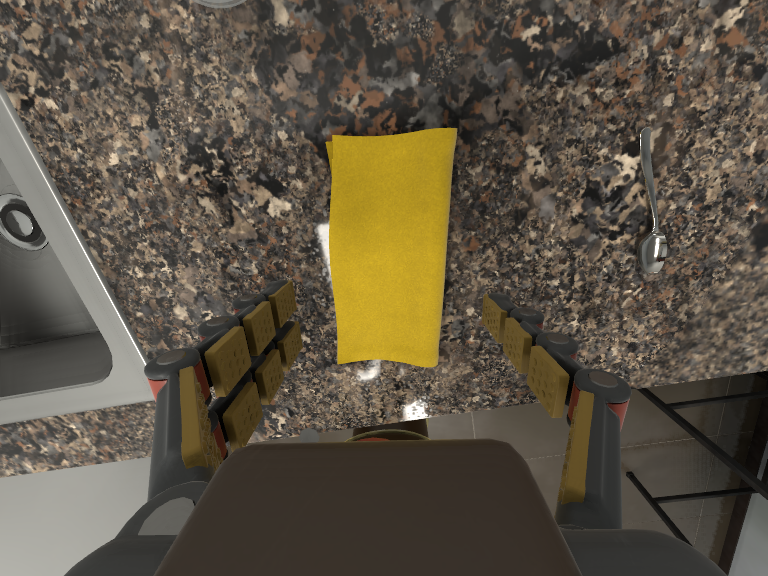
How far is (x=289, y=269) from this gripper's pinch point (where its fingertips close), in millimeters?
188

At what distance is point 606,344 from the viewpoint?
0.34 meters

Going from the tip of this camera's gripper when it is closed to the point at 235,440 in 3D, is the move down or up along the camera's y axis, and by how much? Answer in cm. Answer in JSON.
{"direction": "down", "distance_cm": 3.9}

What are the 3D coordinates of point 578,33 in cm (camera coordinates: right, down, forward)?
(16.0, -20.9, 24.6)

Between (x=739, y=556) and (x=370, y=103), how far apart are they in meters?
3.02

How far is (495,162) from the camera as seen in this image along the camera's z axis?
0.920 feet

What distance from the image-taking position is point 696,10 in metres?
0.24

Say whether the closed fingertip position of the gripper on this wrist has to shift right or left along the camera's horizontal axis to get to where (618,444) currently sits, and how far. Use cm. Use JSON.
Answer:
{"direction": "right", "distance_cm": 6.0}

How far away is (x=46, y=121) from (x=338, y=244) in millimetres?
291

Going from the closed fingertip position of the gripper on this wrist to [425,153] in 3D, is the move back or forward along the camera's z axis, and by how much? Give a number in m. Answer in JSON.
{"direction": "forward", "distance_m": 0.094}

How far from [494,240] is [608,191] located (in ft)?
0.37

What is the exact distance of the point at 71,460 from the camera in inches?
16.65

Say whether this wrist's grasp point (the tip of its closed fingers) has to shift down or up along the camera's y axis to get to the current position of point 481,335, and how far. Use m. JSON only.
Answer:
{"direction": "down", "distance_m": 0.037}

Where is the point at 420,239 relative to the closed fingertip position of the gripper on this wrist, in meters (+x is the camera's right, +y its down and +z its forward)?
(0.033, -0.064, 0.124)

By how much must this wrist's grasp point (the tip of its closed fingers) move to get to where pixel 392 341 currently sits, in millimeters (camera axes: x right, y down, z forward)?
(6, 43, 167)

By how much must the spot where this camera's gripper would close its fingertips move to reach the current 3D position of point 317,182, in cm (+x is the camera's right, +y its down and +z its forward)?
(-6.7, -11.9, 12.2)

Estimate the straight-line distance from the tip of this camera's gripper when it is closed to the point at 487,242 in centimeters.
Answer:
18.3

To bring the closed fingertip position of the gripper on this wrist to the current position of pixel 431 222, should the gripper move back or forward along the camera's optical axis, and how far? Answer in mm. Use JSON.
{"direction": "forward", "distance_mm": 114}

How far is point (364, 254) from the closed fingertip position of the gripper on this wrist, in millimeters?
147

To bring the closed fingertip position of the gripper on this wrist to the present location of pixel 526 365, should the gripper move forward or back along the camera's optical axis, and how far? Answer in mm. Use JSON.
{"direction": "back", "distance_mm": 40}
